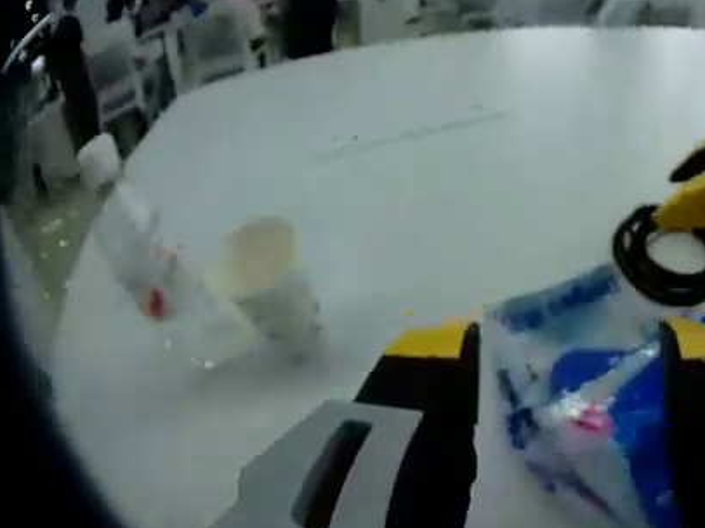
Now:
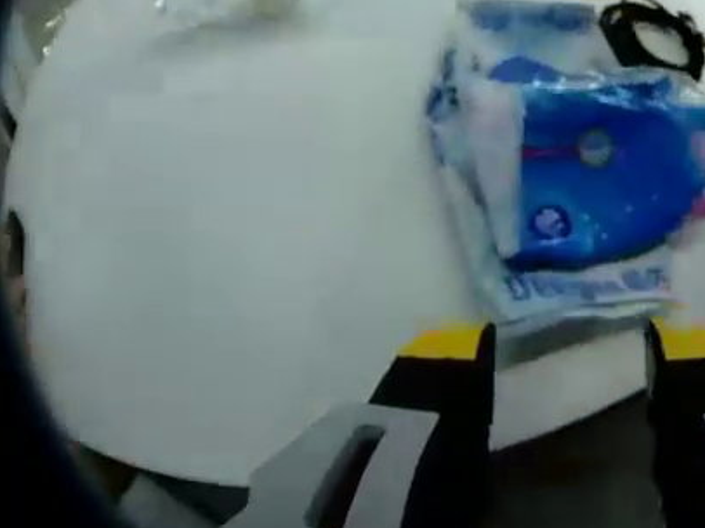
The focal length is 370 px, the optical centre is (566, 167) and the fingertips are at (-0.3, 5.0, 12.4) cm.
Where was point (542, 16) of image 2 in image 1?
[570, 296]
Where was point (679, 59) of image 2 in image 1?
[700, 264]
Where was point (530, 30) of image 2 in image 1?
[565, 315]
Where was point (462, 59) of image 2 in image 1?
[518, 374]
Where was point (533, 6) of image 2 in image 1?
[559, 288]
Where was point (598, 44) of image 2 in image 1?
[630, 298]
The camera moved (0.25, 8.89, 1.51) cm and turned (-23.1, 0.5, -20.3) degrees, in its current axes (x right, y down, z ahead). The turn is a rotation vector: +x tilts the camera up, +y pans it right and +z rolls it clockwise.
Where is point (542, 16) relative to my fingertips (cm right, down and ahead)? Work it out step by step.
Same point in image 1: (570, 296)
Lens distortion: too large to triangulate
Estimated depth ≈ 24.1 cm
Right of the camera ≈ -1.7 cm
Down from the camera ≈ -10.5 cm
From the fingertips = (right, down, depth) - fingertips = (-1.7, -10.5, 24.1) - (-0.3, 5.0, 12.4) = (-1.4, -15.5, 11.7) cm
Would the fingertips close on that exact spot? no
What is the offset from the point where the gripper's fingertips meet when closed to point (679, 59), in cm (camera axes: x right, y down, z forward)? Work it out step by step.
Same point in image 1: (700, 264)
Lens distortion: too large to triangulate
Estimated depth ≈ 31.8 cm
Right of the camera ≈ 10.4 cm
Down from the camera ≈ -9.9 cm
From the fingertips = (right, down, depth) - fingertips = (10.4, -9.9, 31.8) - (-0.3, 5.0, 12.4) = (10.7, -14.9, 19.4) cm
Would the fingertips close on that exact spot? no
